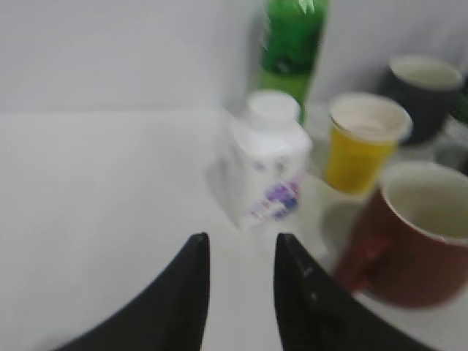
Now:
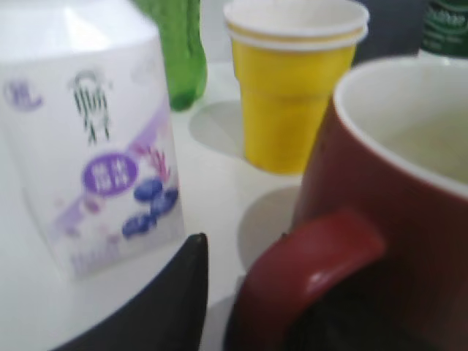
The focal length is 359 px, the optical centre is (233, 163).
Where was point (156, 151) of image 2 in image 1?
[295, 184]
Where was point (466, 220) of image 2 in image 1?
[414, 235]
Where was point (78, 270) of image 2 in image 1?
[250, 230]
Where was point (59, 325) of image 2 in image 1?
[246, 252]
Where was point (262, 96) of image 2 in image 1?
[342, 154]
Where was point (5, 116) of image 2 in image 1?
[249, 171]
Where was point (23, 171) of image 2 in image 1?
[246, 189]
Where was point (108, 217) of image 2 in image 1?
[269, 209]
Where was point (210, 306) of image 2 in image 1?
[310, 254]
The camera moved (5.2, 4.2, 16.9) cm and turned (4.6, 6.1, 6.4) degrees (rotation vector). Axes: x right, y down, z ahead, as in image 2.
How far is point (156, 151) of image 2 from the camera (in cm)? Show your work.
Match in image 1: (295, 184)
Lens distortion: small
With the camera's turn undone = (295, 184) rotated by (-4.6, -6.1, -6.4) degrees = (260, 208)
Disparity in x = 260 - 156 = 104 px
Pixels from centre = 260 - 233 = 27 px
Depth = (focal length × move right - pixels from centre × move ahead) / disparity = (359 × 5.2 - 27 × 16.9) / 104 = (1866.8 - 456.3) / 104 = 1410.5 / 104 = 13.6 cm
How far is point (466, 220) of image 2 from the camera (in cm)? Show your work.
Match in image 1: (414, 235)
Lens distortion: small
With the camera's turn undone = (414, 235) rotated by (-4.6, -6.1, -6.4) degrees = (379, 243)
Disparity in x = 379 - 466 = -87 px
Pixels from centre = 379 - 233 = 146 px
Depth = (focal length × move right - pixels from centre × move ahead) / disparity = (359 × 5.2 - 146 × 16.9) / (-87) = (1866.8 - 2467.4) / (-87) = -600.6 / (-87) = 6.9 cm
